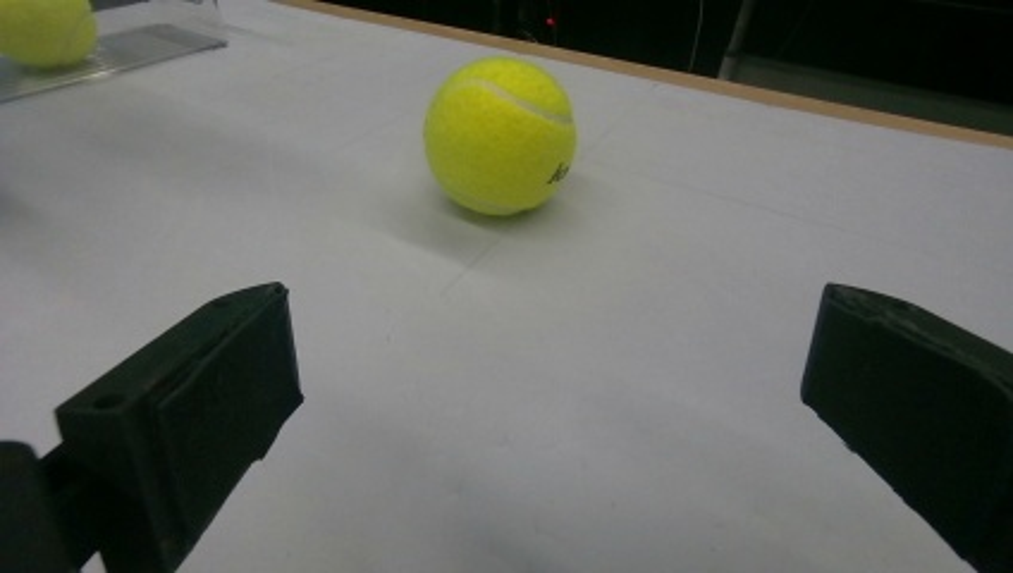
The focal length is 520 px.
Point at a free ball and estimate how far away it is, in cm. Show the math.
Pixel: (500, 134)
Opposite edges: (480, 58), (519, 211)
Size in the image = sqrt((519 - 480)^2 + (211 - 58)^2) = 158 px
Real size: about 6.3 cm
Depth = focal length * real size / size in the image = 520 * 6.3 / 158 = 20.7 cm
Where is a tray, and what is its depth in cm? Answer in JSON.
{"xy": [132, 48], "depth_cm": 37.4}
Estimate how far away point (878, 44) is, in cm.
125.1
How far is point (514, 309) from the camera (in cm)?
19.6
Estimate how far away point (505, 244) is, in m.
0.226
